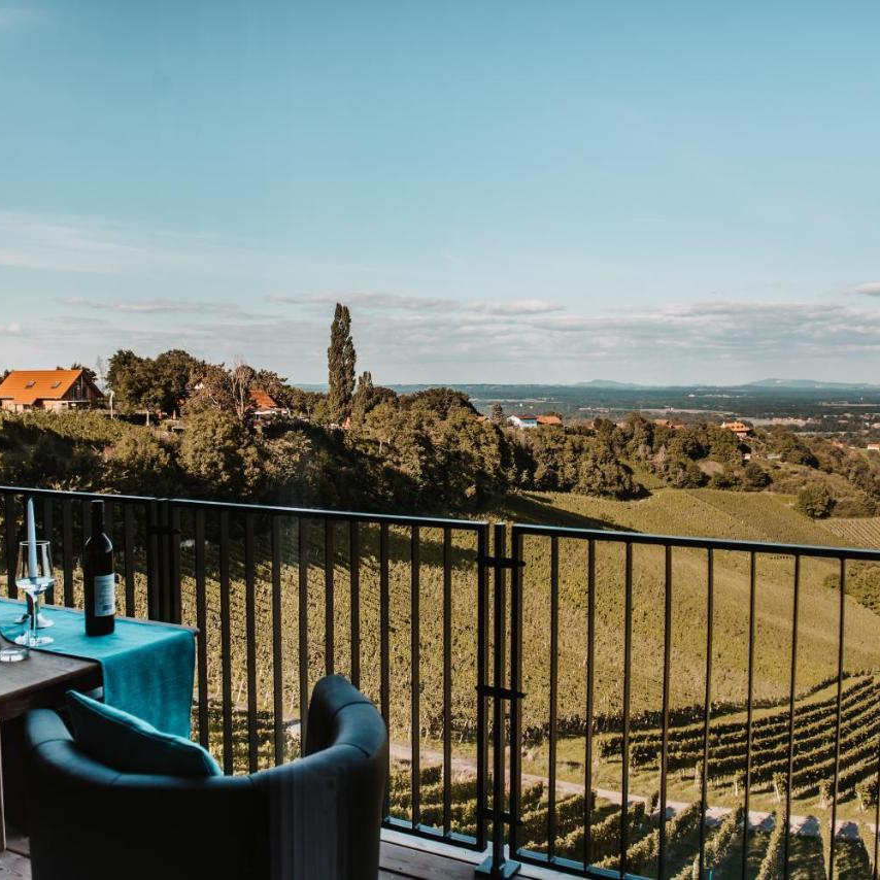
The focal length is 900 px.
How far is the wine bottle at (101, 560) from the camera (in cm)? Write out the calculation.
Endpoints: (96, 499), (101, 636)
Actual size ≈ 33.0 cm
Apparent size = √((101 - 96)² + (636 - 499)²) = 137 px
Depth = focal length × actual size / apparent size = 900 × 33.0 / 137 = 216.8 cm
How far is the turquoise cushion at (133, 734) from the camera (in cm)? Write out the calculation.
Endpoints: (63, 707), (222, 775)
Actual size ≈ 28.1 cm
Apparent size = √((222 - 63)² + (775 - 707)²) = 173 px
Depth = focal length × actual size / apparent size = 900 × 28.1 / 173 = 146.2 cm
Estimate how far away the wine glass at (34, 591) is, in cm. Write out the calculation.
Endpoints: (34, 538), (34, 647)
Actual size ≈ 26.5 cm
Apparent size = 647 - 538 = 109 px
Depth = focal length × actual size / apparent size = 900 × 26.5 / 109 = 218.8 cm
